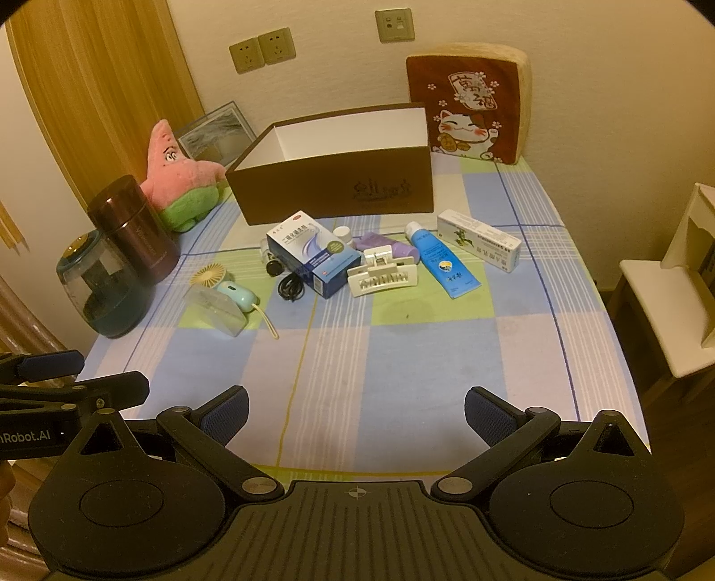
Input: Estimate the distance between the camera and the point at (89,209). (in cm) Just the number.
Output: 42
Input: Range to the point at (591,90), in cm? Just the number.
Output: 58
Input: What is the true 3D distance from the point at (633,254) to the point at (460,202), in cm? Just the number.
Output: 100
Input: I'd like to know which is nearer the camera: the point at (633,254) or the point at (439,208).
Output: point at (439,208)
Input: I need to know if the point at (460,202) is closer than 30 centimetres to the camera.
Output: no
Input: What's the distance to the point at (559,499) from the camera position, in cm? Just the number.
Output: 5
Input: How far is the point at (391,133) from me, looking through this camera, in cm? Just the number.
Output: 64
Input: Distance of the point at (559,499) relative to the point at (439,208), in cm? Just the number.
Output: 53
